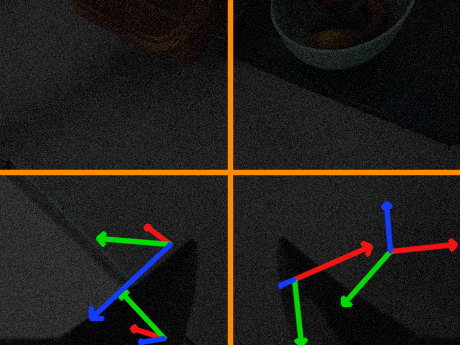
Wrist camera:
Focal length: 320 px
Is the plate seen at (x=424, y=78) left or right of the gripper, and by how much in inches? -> 6.6 inches to the right.
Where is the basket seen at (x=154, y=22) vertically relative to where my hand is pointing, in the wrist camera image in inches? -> 3.9 inches up.
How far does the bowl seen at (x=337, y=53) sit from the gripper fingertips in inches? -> 8.0 inches.
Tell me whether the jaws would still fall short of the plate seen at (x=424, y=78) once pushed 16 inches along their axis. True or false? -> False.
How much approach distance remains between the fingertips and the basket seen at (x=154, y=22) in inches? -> 13.6 inches.
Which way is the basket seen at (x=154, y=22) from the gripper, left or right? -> Left.
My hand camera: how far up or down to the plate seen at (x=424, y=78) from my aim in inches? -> 1.7 inches up.
